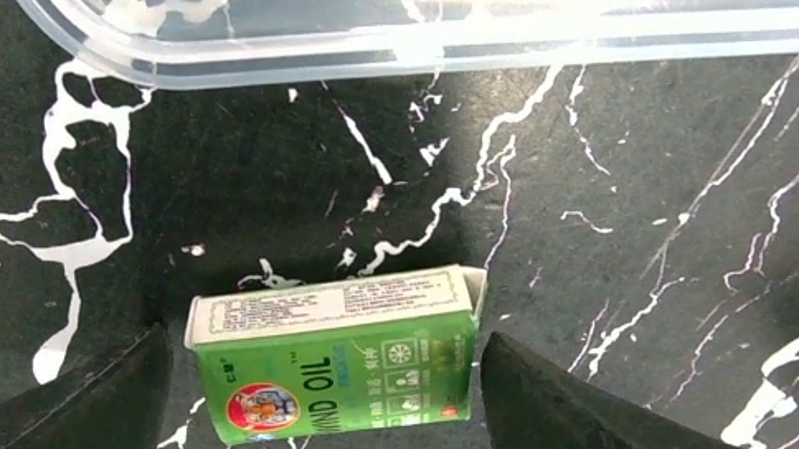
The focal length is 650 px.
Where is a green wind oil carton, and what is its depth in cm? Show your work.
Pixel: (368, 354)
Endpoints: (199, 369), (474, 341)
Size in the image = √((474 − 199)² + (369 − 341)²) = 276 px
Actual size ≈ 5.5 cm
Depth = focal length × actual size / size in the image = 650 × 5.5 / 276 = 13.0 cm
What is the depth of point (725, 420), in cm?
18.7
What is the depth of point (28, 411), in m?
0.092
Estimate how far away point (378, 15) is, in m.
0.108
